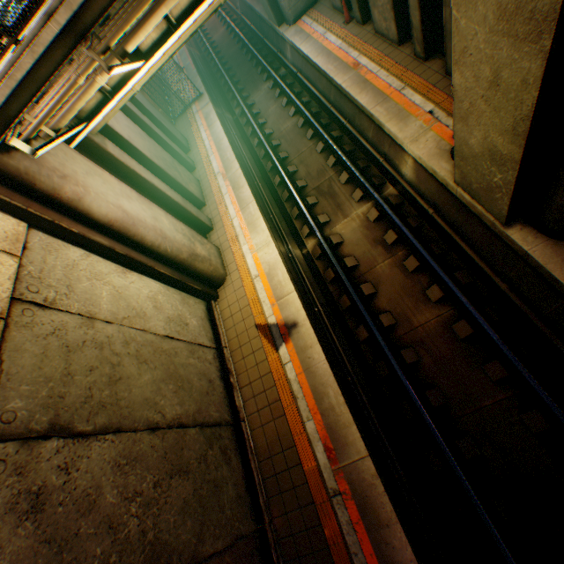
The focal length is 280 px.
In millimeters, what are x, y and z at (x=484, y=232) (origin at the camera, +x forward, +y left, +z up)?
(6375, -4572, 1126)

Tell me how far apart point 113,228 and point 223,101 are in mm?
13409

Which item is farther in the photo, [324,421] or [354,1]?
[354,1]

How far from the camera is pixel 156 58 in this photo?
5602 millimetres

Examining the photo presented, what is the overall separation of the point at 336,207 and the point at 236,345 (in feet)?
18.1

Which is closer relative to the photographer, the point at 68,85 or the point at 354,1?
the point at 68,85

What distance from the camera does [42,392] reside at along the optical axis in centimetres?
389

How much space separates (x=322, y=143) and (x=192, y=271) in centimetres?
696

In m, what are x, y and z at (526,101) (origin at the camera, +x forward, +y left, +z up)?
(3.48, -3.02, 2.22)

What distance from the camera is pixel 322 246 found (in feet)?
29.3

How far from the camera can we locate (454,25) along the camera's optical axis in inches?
149

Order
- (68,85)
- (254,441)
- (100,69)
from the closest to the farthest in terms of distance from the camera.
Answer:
1. (68,85)
2. (100,69)
3. (254,441)

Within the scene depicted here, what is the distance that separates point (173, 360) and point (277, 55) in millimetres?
15967

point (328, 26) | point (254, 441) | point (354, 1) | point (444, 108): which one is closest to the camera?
point (254, 441)

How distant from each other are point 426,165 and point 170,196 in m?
7.27

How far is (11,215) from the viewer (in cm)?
489

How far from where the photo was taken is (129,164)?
7652mm

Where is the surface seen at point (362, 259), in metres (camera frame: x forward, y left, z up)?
(8.31, -2.38, 0.66)

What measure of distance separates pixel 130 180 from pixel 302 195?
5615mm

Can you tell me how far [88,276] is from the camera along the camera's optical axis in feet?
18.4

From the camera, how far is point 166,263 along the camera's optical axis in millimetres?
7449

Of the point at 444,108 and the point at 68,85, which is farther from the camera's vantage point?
the point at 444,108

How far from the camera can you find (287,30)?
42.2 ft
